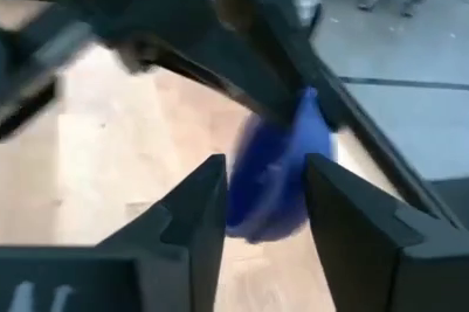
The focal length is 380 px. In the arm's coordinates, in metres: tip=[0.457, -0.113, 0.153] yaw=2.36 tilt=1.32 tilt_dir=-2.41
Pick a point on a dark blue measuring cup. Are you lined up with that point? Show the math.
Dark blue measuring cup: pixel (266, 216)
Going straight down, the gripper lands at: (247, 208)
Error right in the picture ≈ 0.005 m
Error up in the picture ≈ -0.002 m
Picture right, in the arm's axes = (cos(yaw), sin(yaw)) = (cos(2.36), sin(2.36)) = (-0.710, 0.704)
Picture up, in the arm's axes = (-sin(yaw), cos(yaw)) = (-0.704, -0.710)
Move = error right * picture right + error up * picture up = 0.005 * (-0.710, 0.704) + (-0.002) * (-0.704, -0.710) = (-0.002, 0.005) m
Target = tip + move = (0.457, -0.113) + (-0.002, 0.005) = (0.455, -0.108) m
Distance to move = sqrt((-0.002)^2 + 0.005^2) = 0.005 m
Lined up (within 0.02 m)? 0.005 < 0.02, so yes
